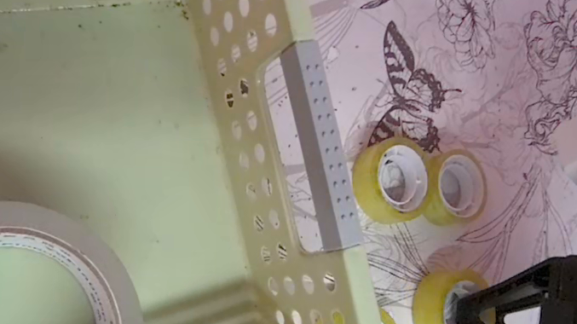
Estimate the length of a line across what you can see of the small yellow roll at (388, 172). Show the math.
Actual size ≈ 4.5 cm
Edge pixels: (379, 143), (405, 221)
Size in the image = √((405 − 379)² + (221 − 143)²) = 82 px
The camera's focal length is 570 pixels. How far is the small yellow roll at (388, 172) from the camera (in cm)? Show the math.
Distance = focal length × actual size ÷ size in the image = 570 × 4.5 ÷ 82 = 31.3 cm
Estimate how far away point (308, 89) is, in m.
0.229
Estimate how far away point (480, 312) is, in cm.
32.2
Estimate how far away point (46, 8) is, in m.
0.269
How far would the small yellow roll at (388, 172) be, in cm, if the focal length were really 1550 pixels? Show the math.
Distance = focal length × actual size ÷ size in the image = 1550 × 4.5 ÷ 82 = 85.1 cm
